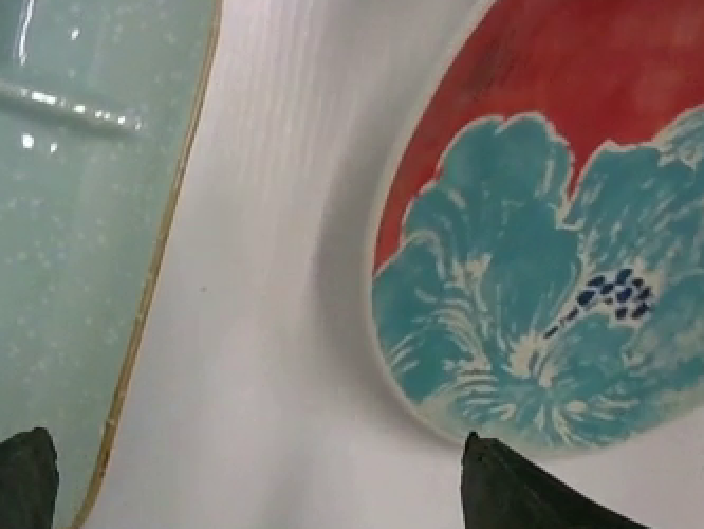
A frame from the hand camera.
In this picture, how far from the camera is the point at (373, 472), in centimeters? A rough figure will do. -> 31
What is the true 3D distance from the point at (654, 413) to the point at (195, 498), in centimeters? A rough figure will do. -> 18
How far is the point at (62, 280) from where the picture was taken, in centimeters? A rough figure will do. -> 27
I'm wondering how far the point at (85, 225) is from the point at (373, 472). Give it in centimeters. A rough figure will do. -> 14
